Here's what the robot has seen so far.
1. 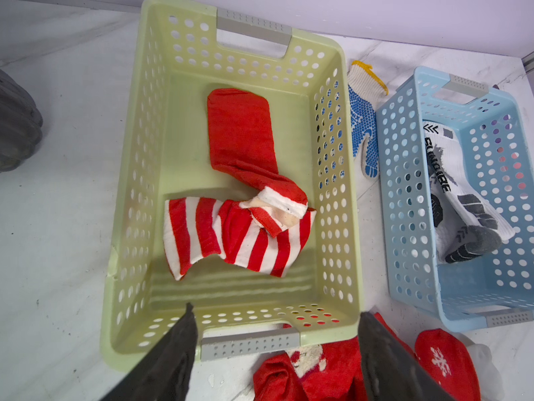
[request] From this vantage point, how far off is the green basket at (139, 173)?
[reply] 205mm.
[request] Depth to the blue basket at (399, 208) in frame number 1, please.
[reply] 288mm.
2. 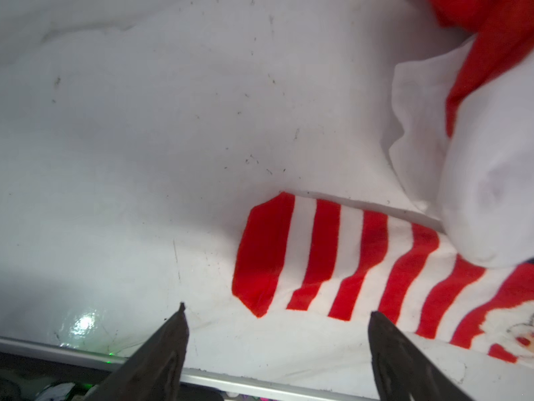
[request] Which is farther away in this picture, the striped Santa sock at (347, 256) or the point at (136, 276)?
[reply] The point at (136, 276).
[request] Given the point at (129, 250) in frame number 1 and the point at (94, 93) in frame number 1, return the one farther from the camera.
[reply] The point at (94, 93) in frame number 1.
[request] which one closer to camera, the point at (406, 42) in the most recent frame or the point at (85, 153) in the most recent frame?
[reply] The point at (406, 42) in the most recent frame.
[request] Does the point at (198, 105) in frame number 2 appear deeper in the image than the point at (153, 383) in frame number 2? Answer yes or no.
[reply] Yes.
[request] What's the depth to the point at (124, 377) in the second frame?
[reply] 64mm.
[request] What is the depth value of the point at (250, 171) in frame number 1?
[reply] 249mm.
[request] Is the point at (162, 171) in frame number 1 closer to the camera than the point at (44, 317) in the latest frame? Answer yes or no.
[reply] No.
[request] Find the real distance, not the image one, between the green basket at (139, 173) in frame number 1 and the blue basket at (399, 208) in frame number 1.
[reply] 301mm.
